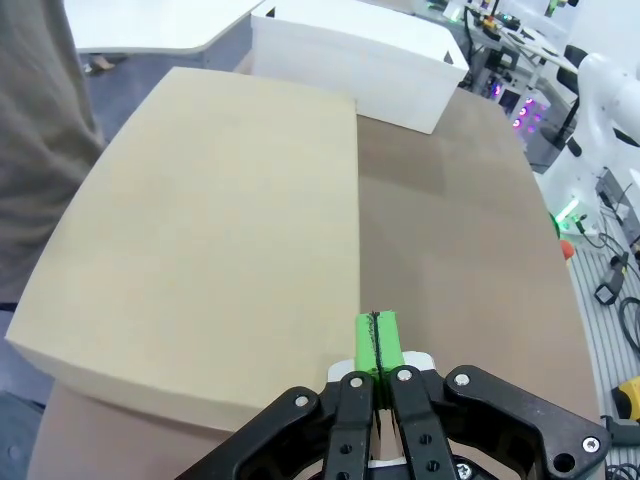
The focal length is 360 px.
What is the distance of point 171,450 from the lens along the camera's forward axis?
244mm

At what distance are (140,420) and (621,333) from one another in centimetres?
87.1

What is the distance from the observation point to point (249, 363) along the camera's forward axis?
186 millimetres

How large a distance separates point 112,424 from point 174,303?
15.3 cm

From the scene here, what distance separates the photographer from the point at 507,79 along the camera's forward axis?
94.10 inches

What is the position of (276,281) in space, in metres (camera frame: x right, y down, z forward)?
(-0.028, 0.022, 0.222)

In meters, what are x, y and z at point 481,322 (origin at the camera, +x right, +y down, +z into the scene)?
(0.181, 0.087, 0.380)

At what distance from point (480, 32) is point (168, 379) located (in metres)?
2.971

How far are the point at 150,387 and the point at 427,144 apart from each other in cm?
55.4

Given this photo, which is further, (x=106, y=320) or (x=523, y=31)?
(x=523, y=31)

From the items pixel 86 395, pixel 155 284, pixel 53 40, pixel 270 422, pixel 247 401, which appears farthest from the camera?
pixel 53 40

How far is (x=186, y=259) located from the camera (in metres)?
0.218

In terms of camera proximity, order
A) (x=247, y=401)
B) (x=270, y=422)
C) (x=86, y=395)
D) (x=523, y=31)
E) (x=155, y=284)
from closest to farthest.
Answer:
(x=270, y=422), (x=247, y=401), (x=155, y=284), (x=86, y=395), (x=523, y=31)

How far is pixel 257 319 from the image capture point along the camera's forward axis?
8.03 inches

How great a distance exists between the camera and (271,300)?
213 mm

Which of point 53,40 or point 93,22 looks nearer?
point 53,40

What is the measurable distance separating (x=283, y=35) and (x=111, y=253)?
0.434 meters

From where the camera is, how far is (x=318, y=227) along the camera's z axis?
0.257 metres

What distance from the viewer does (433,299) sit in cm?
38.7

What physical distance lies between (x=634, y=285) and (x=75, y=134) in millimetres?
1241

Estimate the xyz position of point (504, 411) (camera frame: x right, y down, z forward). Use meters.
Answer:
(0.049, 0.044, 0.082)

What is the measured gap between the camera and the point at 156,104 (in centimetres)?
31.1

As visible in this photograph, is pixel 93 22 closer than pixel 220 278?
No
